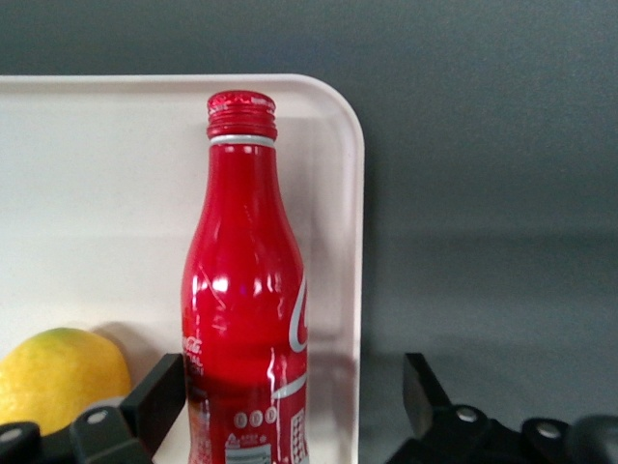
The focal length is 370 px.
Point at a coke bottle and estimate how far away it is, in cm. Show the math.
Location: (246, 290)
Opposite edges: (183, 278), (304, 276)
Span in the image = √((304 − 183)² + (278 − 276)²) = 121 px
Real span ≈ 4.6 cm
Distance from the camera = focal length × real span ÷ span in the image = 370 × 4.6 ÷ 121 = 14.1 cm
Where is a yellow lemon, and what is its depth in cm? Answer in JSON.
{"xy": [58, 377], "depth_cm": 14.4}
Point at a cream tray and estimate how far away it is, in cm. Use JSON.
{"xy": [96, 173], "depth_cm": 18.8}
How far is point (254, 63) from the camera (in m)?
0.18
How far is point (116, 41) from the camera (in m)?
0.19
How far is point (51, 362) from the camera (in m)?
0.15
